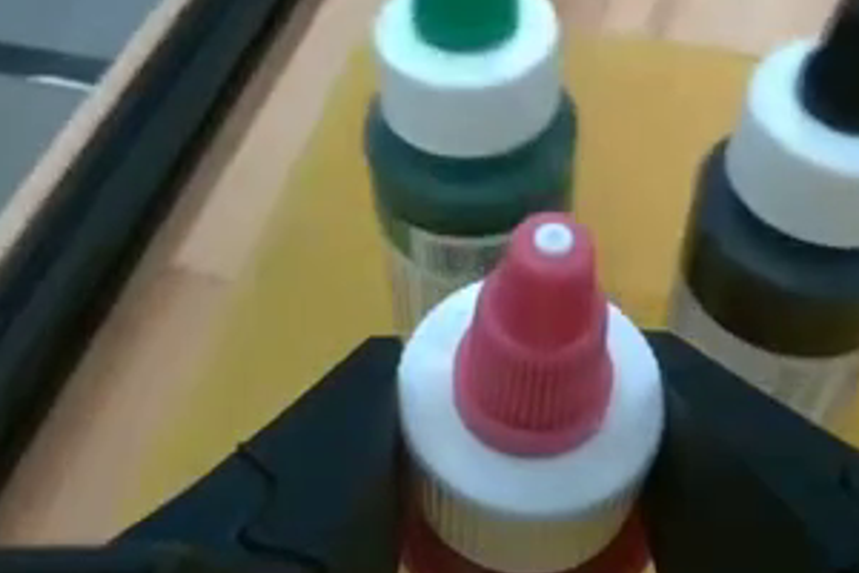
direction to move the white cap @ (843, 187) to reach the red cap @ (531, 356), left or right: left
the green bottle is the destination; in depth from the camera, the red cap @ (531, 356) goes farther
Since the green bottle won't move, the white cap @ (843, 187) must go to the left in the image to meet it.
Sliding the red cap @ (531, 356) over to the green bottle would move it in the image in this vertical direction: up.
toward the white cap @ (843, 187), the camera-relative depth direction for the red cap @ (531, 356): farther
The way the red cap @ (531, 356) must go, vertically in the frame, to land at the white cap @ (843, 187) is up.
